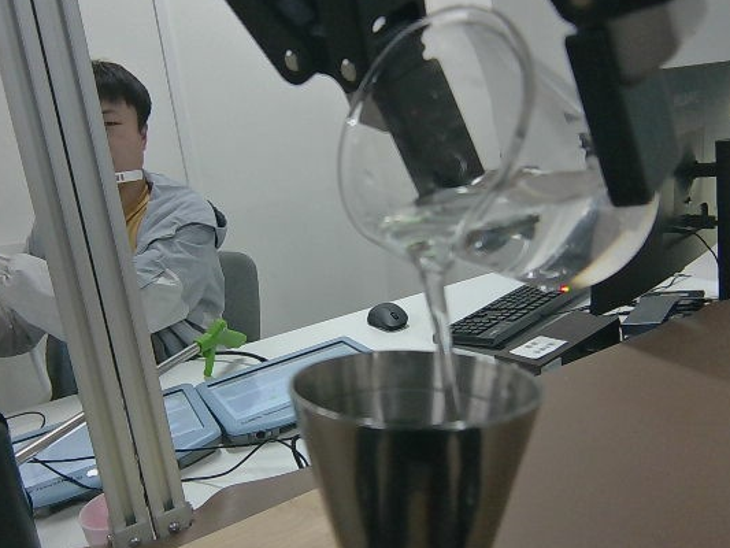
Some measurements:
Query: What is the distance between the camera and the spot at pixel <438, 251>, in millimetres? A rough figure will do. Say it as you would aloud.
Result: One hundred sixty millimetres.
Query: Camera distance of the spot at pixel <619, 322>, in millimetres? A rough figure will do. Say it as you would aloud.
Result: One thousand forty-four millimetres.
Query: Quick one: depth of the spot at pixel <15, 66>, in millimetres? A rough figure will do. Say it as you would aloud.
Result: Four hundred fifty millimetres.
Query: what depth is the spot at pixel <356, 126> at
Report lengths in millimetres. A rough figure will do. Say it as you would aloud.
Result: One hundred sixty-two millimetres.
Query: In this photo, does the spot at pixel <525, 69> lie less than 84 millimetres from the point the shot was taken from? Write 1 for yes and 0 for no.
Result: 0
